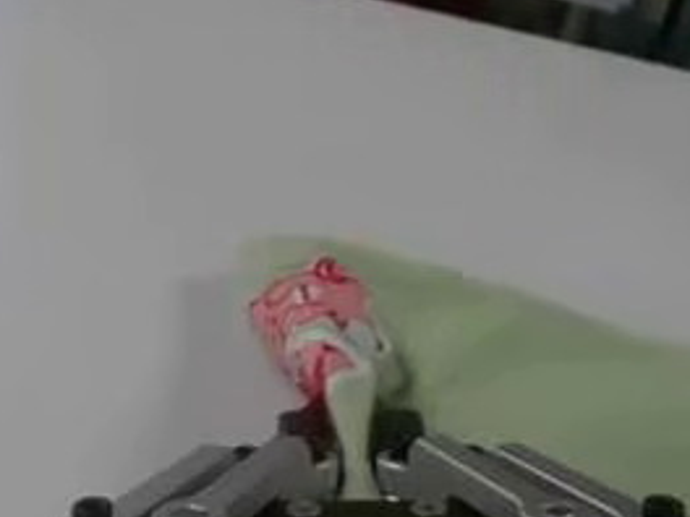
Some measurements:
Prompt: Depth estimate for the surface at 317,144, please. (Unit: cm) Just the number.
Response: 39.9

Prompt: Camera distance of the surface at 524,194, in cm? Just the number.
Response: 40.3

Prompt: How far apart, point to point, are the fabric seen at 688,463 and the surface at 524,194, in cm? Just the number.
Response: 16.1

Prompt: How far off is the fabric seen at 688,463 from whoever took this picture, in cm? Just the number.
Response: 27.4

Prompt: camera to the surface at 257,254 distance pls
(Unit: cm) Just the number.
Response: 31.6

